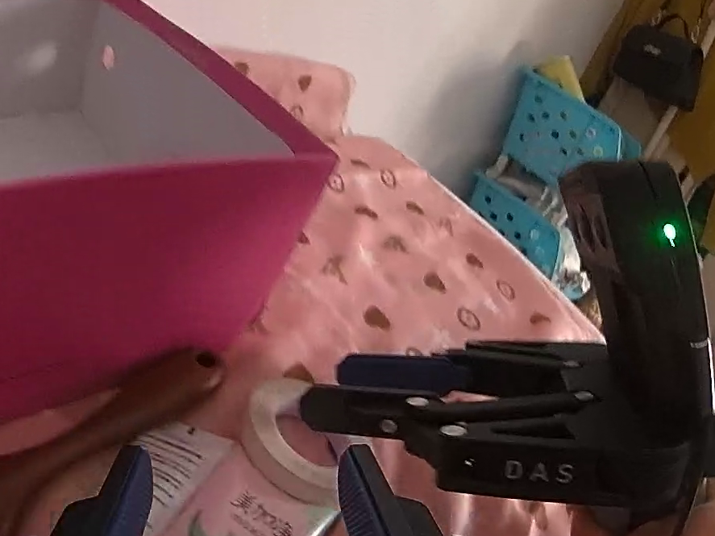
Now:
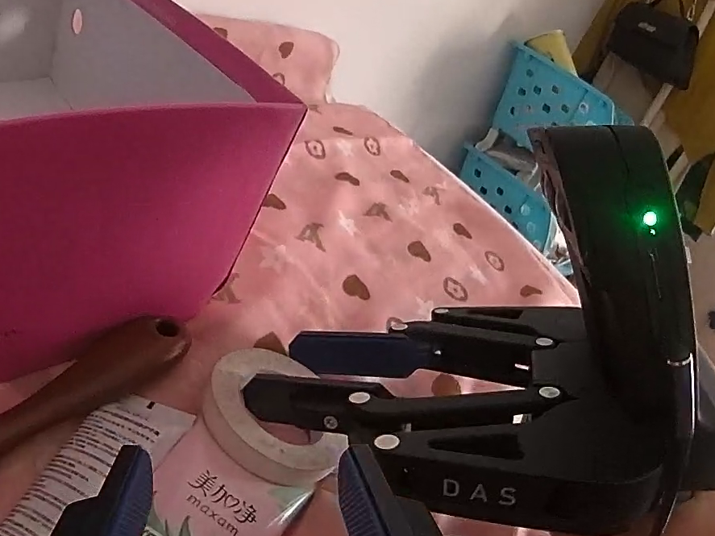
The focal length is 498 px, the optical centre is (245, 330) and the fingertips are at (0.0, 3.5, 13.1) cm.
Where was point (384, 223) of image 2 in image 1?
[400, 255]
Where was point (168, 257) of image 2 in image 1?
[204, 292]
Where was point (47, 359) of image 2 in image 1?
[92, 386]
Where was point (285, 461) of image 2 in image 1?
[316, 482]
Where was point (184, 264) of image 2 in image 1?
[220, 299]
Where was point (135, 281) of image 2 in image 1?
[173, 315]
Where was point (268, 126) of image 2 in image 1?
[304, 176]
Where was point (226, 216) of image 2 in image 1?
[261, 256]
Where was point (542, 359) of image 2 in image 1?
[570, 377]
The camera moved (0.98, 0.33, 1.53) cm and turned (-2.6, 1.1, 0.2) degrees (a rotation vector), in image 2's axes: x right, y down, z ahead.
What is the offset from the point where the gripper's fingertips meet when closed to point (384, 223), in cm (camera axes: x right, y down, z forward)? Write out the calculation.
In image 1: (400, 255)
Lens distortion: small
Without the rotation = (400, 255) rotated by (2.6, -1.1, -0.2) degrees = (390, 232)
Disparity in y = 232 - 223 = 9 px, too small to triangulate
Depth: about 32.3 cm
Right of the camera: about 9.4 cm
Down from the camera: about -7.2 cm
From the fingertips = (right, down, depth) - fingertips = (9.4, -7.2, 32.3) - (0.0, 3.5, 13.1) = (9.4, -10.7, 19.2) cm
Is that point where the fingertips would close? no
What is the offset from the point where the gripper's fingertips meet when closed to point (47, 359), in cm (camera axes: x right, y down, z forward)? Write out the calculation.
In image 1: (92, 386)
Lens distortion: too large to triangulate
Depth: about 17.4 cm
Right of the camera: about -7.3 cm
Down from the camera: about 1.1 cm
From the fingertips = (right, down, depth) - fingertips = (-7.3, 1.1, 17.4) - (0.0, 3.5, 13.1) = (-7.3, -2.4, 4.3) cm
Is that point where the fingertips would close? no
